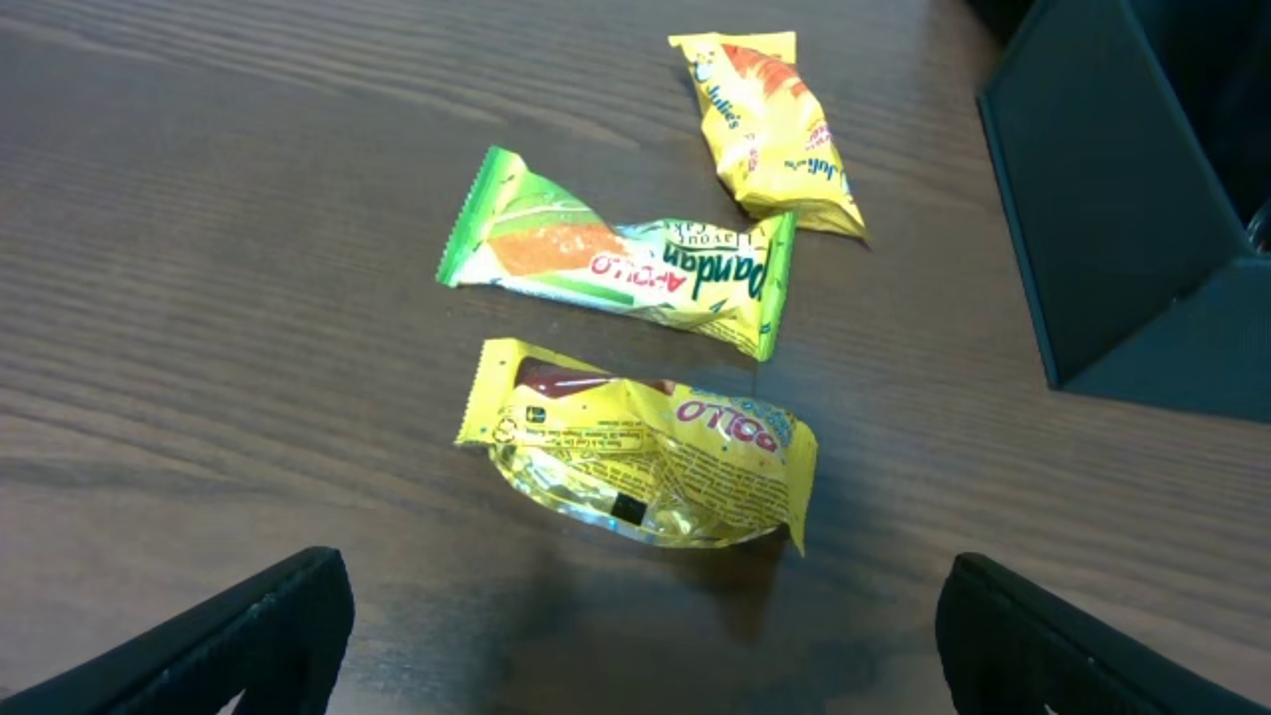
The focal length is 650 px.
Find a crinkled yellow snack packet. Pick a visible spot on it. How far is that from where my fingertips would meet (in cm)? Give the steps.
Where the fingertips would meet: pixel (634, 586), depth ≈ 9.5 cm
Crinkled yellow snack packet: pixel (672, 463), depth ≈ 18.4 cm
Forward = object depth − fingertip depth = 18.4 − 9.5 = 8.9 cm
Right of the fingertips ≈ 1.0 cm
Down from the fingertips ≈ -0.4 cm
Distance = √(forward² + right² + down²) = √(8.9² + 1.0² + (-0.4)²) = 9.0 cm
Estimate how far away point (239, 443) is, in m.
0.199
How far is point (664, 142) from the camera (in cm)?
29.2
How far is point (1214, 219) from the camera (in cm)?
18.1
